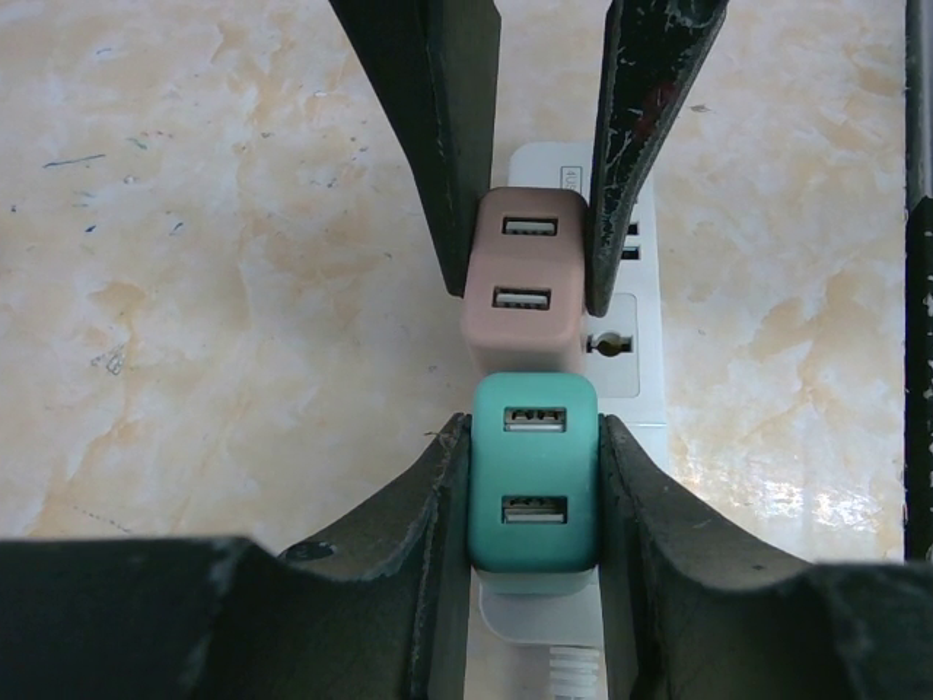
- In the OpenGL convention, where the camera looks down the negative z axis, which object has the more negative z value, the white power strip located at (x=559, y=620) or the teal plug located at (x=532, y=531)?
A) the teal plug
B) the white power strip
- B)
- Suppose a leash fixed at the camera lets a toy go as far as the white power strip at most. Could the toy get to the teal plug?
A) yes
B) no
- A)
